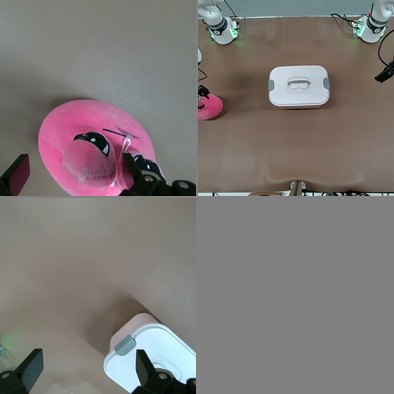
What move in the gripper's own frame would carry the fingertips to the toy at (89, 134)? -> 1.4 cm right, 2.1 cm up and 0.6 cm forward
